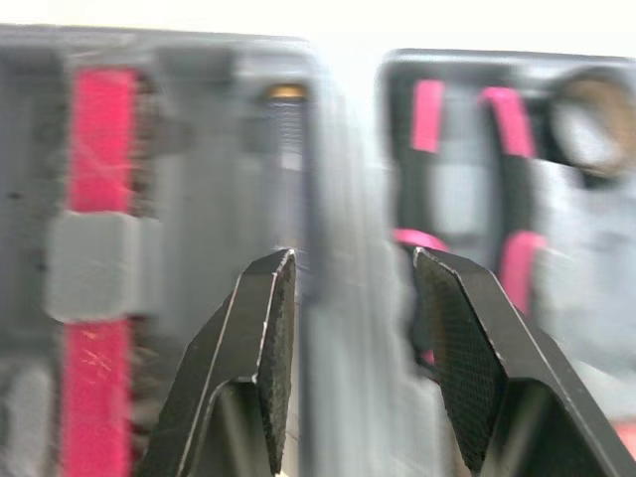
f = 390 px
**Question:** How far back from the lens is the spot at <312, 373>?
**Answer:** 12.5 centimetres

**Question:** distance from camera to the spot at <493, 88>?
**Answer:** 14.0 centimetres

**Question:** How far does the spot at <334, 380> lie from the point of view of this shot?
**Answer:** 12.5 centimetres

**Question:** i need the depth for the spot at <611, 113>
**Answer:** 14.8 centimetres

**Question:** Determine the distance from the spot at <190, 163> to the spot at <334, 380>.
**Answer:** 8.5 centimetres

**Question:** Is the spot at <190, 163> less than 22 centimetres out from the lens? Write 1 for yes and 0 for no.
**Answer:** 1

